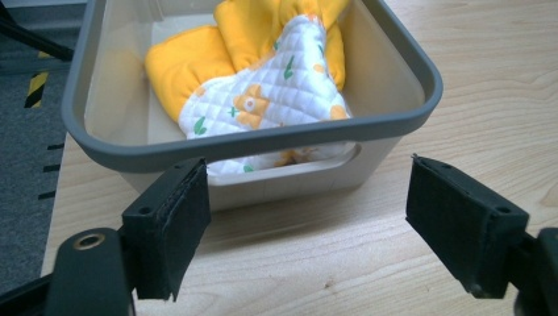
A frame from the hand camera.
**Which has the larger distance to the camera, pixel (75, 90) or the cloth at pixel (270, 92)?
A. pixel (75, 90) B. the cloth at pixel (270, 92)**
B

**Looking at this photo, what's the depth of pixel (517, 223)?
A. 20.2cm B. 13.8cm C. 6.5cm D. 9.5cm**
C

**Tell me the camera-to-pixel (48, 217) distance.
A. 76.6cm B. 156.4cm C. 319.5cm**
A

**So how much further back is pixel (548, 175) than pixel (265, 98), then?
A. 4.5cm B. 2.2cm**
A

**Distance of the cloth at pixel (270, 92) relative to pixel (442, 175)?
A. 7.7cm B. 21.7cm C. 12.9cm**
C

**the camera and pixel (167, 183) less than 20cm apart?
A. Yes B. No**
A

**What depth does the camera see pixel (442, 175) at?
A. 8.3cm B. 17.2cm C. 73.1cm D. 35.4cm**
A

